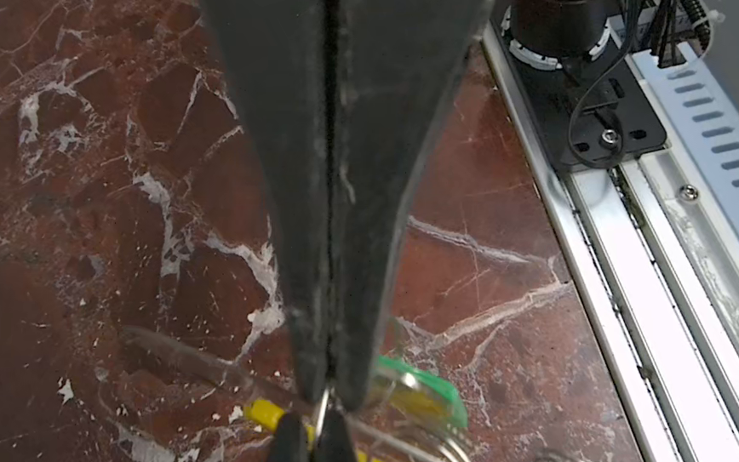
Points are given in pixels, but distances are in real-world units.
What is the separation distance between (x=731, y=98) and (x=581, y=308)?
0.171m

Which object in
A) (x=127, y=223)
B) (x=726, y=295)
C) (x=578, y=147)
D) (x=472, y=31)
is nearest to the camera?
(x=472, y=31)

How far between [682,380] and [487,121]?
17.5cm

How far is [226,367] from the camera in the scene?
13.93 inches

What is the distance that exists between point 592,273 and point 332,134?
0.991ft

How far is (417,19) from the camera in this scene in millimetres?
72

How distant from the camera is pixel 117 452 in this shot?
0.341 m

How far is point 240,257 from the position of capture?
38.0 cm

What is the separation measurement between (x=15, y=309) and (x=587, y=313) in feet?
1.192

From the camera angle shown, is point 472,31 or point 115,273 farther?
point 115,273

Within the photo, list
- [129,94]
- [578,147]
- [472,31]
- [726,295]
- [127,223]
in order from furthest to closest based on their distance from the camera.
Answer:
[129,94] > [127,223] > [578,147] > [726,295] > [472,31]

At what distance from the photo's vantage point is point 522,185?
1.242ft

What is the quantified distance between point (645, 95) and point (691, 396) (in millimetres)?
169

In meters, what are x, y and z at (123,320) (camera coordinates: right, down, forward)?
(-0.160, 0.052, 0.373)

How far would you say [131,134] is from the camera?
1.423 ft

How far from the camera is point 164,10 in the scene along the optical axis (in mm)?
486

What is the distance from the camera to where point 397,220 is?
85 millimetres

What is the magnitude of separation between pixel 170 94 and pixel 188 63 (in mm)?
32

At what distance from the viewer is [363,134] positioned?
0.079 m

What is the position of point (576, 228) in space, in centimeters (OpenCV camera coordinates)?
(12.3, -0.5, 36.4)

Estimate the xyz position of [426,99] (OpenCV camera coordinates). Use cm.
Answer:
(0.8, -1.7, 7.7)

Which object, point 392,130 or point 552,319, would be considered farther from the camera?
point 552,319
